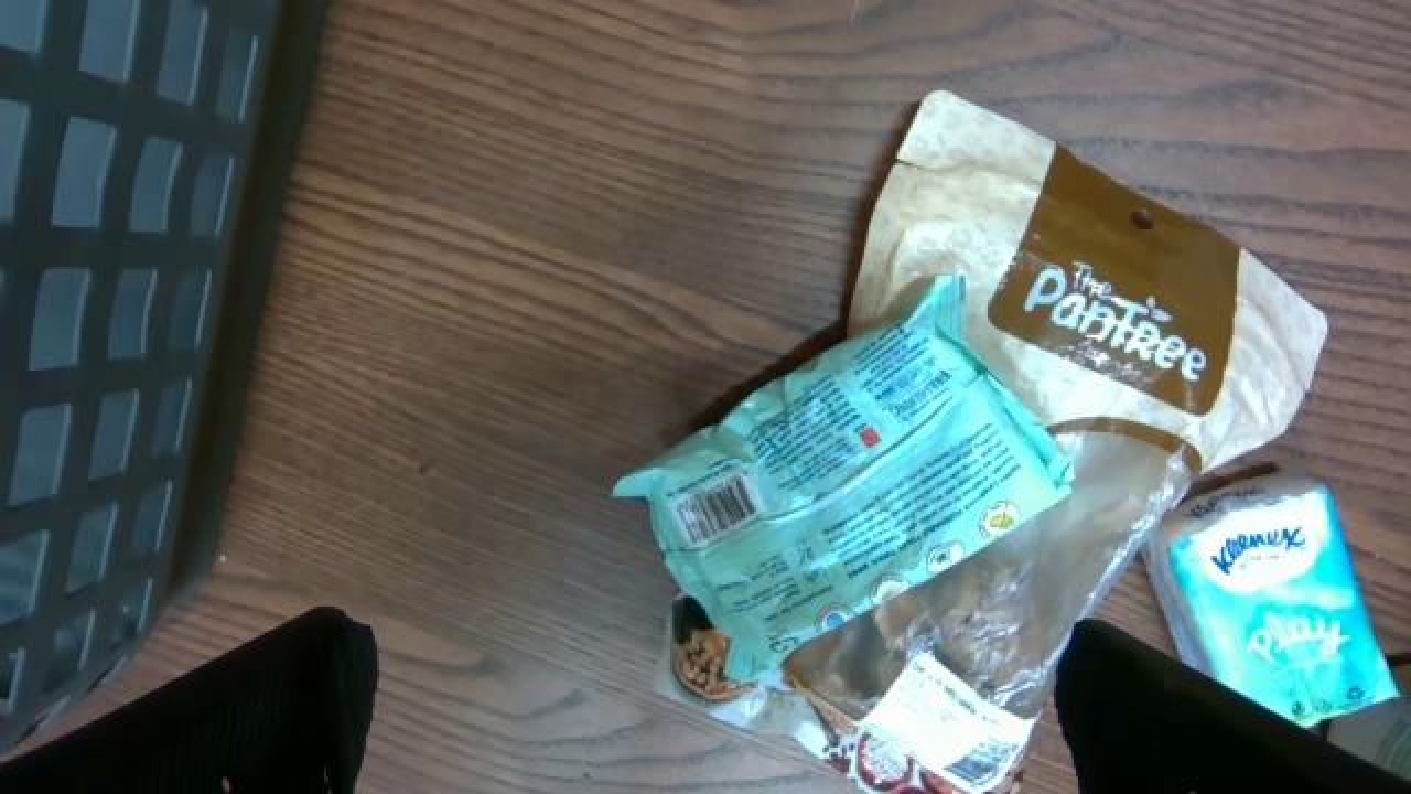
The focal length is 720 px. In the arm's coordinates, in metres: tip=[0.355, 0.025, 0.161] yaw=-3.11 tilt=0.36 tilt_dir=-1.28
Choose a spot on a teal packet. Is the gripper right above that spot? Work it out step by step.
Teal packet: pixel (878, 462)
Going straight down, the gripper lands at: (744, 459)
Offset right in the image: about 0.040 m
Offset up in the image: about 0.003 m
Image right, in the arm's axes = (cos(yaw), sin(yaw)) = (cos(-3.11), sin(-3.11)) = (-1.000, -0.032)
Image up, in the arm's axes = (-sin(yaw), cos(yaw)) = (0.032, -1.000)
Move = offset right * image right + offset up * image up = 0.040 * (-1.000, -0.032) + 0.003 * (0.032, -1.000) = (-0.040, -0.004) m
New position = tip + move = (0.355, 0.025) + (-0.040, -0.004) = (0.315, 0.021) m
Distance to move = sqrt((-0.040)^2 + (-0.004)^2) = 0.040 m
Lined up (within 0.02 m)? 0.040 >= 0.02, so no
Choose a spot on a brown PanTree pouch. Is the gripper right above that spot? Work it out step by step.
Brown PanTree pouch: pixel (1138, 327)
Going straight down, the gripper lands at: (744, 459)
Offset right in the image: about 0.113 m
Offset up in the image: about 0.043 m
Image right, in the arm's axes = (cos(yaw), sin(yaw)) = (cos(-3.11), sin(-3.11)) = (-1.000, -0.032)
Image up, in the arm's axes = (-sin(yaw), cos(yaw)) = (0.032, -1.000)
Move = offset right * image right + offset up * image up = 0.113 * (-1.000, -0.032) + 0.043 * (0.032, -1.000) = (-0.112, -0.047) m
New position = tip + move = (0.355, 0.025) + (-0.112, -0.047) = (0.243, -0.022) m
Distance to move = sqrt((-0.112)^2 + (-0.047)^2) = 0.121 m
Lined up (within 0.02 m)? 0.121 >= 0.02, so no
